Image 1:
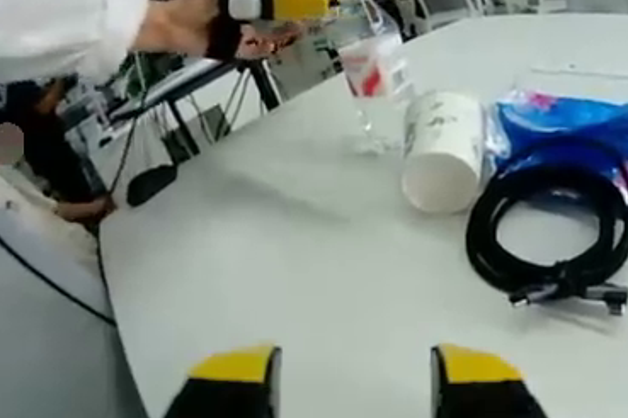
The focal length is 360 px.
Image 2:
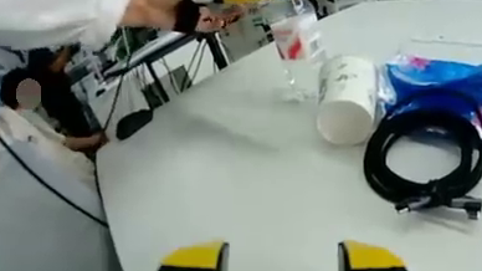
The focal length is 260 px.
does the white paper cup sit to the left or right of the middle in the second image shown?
right
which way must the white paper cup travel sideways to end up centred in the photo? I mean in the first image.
left
